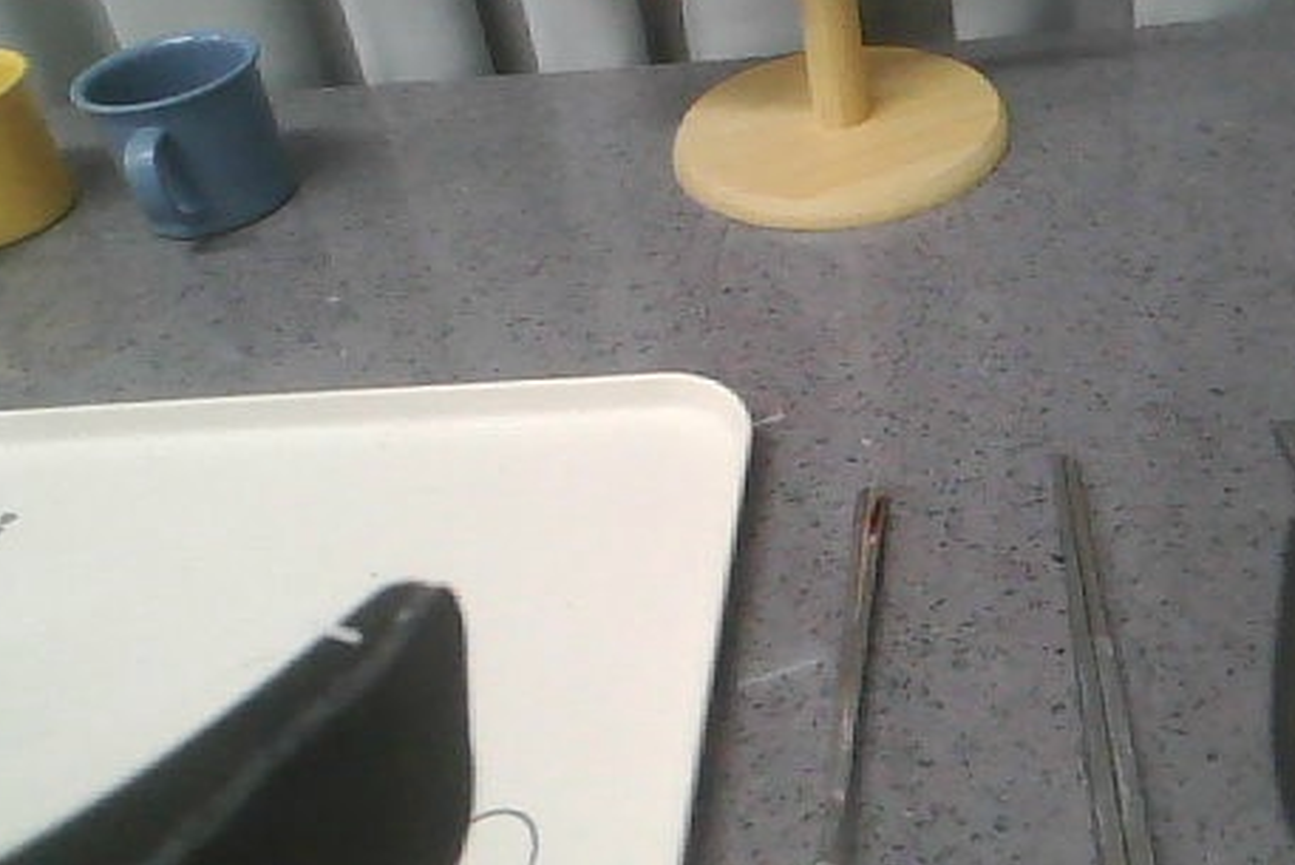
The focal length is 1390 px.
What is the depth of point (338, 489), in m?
0.457
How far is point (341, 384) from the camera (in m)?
0.511
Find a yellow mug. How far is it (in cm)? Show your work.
Pixel: (15, 182)
Edges: (15, 52), (15, 239)
Size in pixels = 239 - 52 = 187 px
Physical size ≈ 8.3 cm
Depth = focal length * physical size / size in pixels = 1390 * 8.3 / 187 = 61.7 cm
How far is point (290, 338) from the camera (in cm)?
53.9
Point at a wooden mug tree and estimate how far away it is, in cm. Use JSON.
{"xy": [834, 137], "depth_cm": 60.4}
